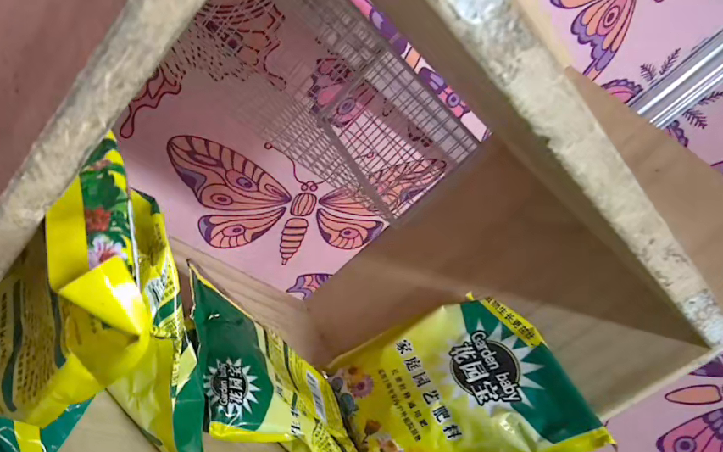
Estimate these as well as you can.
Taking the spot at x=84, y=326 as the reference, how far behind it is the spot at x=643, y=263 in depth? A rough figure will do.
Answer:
Approx. 16 cm
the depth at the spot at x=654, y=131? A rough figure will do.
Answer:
Approx. 45 cm
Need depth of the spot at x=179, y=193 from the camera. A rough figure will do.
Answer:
Approx. 58 cm
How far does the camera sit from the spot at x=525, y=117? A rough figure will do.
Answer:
Approx. 19 cm
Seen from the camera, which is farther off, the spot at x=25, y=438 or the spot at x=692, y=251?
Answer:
The spot at x=692, y=251
